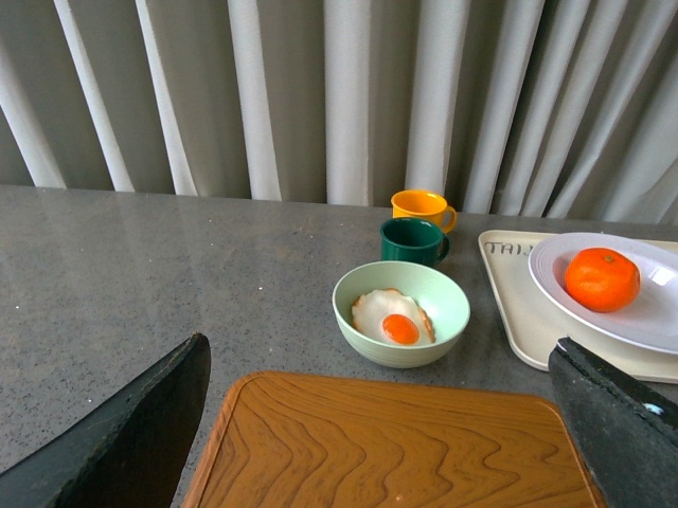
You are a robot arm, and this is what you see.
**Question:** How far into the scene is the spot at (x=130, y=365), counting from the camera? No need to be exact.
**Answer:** About 40 centimetres.

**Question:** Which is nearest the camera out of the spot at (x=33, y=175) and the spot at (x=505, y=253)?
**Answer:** The spot at (x=505, y=253) is closer to the camera.

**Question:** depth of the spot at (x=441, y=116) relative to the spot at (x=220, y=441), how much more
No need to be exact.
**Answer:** Something like 28 centimetres.

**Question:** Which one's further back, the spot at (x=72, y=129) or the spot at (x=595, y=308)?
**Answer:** I'd go with the spot at (x=72, y=129).

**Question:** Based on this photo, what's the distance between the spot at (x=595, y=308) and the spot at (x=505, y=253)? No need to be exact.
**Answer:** I get 15 centimetres.

